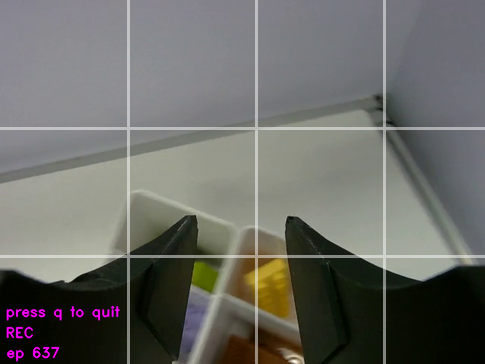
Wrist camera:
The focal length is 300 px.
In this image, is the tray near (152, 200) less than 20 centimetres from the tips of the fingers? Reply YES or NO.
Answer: YES
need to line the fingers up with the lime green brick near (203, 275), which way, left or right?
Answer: I'm going with left.
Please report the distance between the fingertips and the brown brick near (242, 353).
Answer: roughly 17.9 centimetres
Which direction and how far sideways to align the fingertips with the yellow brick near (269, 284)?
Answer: Estimate: 2.2 centimetres to the right.
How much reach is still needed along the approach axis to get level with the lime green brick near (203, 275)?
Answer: I'd say 3.0 centimetres.
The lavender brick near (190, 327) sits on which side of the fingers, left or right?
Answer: Left, as far as I can tell.
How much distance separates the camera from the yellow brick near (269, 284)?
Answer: Around 22.8 centimetres.
